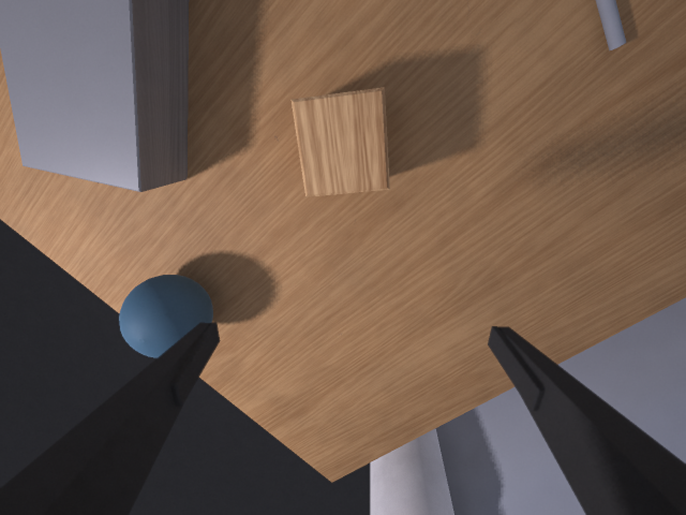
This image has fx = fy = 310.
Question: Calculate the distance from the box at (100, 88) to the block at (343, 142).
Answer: 11.7 cm

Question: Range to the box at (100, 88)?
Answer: 14.9 cm

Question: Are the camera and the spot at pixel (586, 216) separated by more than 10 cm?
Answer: yes

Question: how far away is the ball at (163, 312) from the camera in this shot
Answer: 19.3 cm

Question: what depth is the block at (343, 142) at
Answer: 15.4 cm

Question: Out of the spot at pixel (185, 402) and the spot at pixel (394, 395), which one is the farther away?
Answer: the spot at pixel (185, 402)

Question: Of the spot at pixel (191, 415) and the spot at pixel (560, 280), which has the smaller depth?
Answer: the spot at pixel (560, 280)

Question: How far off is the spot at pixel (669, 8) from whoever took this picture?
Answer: 15.7 cm

